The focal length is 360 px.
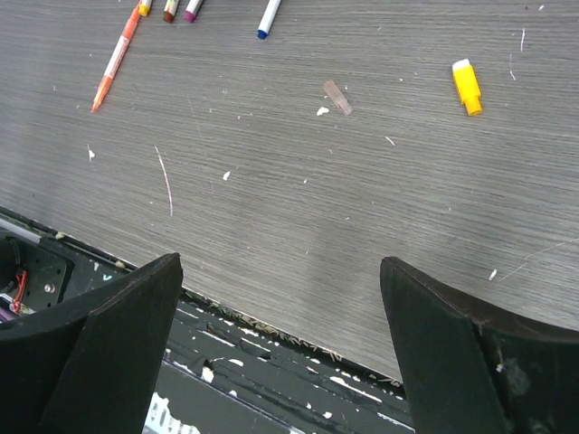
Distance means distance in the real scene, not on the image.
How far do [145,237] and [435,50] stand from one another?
1.042 ft

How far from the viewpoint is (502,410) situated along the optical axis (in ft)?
0.22

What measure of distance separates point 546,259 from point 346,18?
0.813 feet

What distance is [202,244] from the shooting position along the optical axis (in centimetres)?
34.1

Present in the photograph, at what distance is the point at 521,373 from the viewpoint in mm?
61

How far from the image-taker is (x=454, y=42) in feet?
0.89

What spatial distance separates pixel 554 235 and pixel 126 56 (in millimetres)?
449

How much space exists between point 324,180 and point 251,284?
0.11 meters

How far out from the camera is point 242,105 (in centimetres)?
34.0

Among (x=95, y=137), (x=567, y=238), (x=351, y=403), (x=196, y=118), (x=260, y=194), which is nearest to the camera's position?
(x=567, y=238)

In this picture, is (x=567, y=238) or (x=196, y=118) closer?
(x=567, y=238)

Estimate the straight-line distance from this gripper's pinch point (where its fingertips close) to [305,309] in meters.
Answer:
0.16

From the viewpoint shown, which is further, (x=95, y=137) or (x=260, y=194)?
(x=95, y=137)

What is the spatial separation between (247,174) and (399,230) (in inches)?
5.66

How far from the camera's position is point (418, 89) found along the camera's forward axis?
279 mm

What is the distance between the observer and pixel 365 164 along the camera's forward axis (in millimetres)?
289

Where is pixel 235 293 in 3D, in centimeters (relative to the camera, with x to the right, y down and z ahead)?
(-4.4, 6.5, 32.2)

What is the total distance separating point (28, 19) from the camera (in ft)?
1.60

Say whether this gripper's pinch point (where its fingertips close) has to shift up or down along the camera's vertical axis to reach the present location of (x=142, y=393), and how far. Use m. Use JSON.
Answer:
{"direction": "down", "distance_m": 0.036}

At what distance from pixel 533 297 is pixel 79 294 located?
0.43 m

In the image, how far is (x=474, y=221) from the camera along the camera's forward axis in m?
0.25

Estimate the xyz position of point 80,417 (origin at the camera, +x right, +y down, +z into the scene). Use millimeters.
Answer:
(-45, 44, 78)

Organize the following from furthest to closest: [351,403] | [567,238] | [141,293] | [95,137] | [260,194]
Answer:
[95,137] > [260,194] > [351,403] > [567,238] > [141,293]

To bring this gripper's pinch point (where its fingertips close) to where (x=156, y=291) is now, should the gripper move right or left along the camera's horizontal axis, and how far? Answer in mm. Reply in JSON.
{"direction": "left", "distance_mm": 42}

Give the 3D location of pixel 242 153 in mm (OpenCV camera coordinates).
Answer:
(-40, -64, 335)

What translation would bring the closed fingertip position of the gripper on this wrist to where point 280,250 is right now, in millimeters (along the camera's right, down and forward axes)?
(-2, 8, 160)

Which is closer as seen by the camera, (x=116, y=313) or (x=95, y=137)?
(x=116, y=313)
